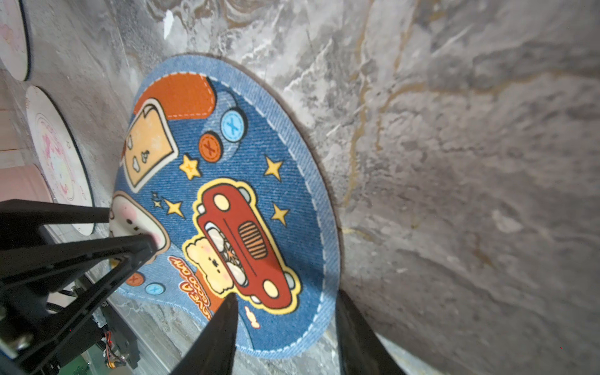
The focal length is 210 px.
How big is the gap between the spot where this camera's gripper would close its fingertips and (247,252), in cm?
3.3

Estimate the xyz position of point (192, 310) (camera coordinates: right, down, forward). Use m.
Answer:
(-0.078, 0.095, 0.169)

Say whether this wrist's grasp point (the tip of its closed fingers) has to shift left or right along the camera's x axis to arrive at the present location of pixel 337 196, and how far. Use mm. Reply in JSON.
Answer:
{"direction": "right", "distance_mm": 19}

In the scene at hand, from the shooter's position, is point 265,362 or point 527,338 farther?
point 265,362

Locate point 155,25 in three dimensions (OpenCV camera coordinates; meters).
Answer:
(-0.072, -0.081, 0.113)

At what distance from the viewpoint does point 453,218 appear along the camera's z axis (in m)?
0.066

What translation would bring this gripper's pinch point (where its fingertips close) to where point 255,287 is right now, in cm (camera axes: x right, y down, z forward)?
(-2.0, 0.3, 2.3)

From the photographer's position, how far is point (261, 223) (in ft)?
0.336

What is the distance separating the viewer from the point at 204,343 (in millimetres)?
66

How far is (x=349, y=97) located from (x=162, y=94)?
0.335 ft

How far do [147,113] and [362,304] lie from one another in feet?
0.487

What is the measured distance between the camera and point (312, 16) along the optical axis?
72 millimetres

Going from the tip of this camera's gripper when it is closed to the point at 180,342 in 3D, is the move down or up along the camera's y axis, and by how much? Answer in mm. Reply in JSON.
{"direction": "down", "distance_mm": 101}

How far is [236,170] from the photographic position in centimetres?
10.1

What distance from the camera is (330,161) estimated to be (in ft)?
0.270

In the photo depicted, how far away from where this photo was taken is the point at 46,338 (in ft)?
0.348

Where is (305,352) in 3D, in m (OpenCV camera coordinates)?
(0.009, 0.089, 0.119)

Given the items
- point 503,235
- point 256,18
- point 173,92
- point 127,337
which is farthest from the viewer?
point 127,337

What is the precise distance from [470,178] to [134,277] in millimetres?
222

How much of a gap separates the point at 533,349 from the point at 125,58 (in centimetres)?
23.1

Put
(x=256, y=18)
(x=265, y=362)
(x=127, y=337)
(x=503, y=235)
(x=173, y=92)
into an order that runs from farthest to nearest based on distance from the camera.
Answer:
1. (x=127, y=337)
2. (x=265, y=362)
3. (x=173, y=92)
4. (x=256, y=18)
5. (x=503, y=235)

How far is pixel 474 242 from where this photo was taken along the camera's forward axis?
0.065m

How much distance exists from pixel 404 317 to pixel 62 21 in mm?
298

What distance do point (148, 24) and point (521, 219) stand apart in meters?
0.179

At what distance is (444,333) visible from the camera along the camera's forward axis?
0.251ft

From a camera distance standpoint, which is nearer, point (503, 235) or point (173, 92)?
point (503, 235)

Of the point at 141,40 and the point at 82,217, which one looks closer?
the point at 141,40
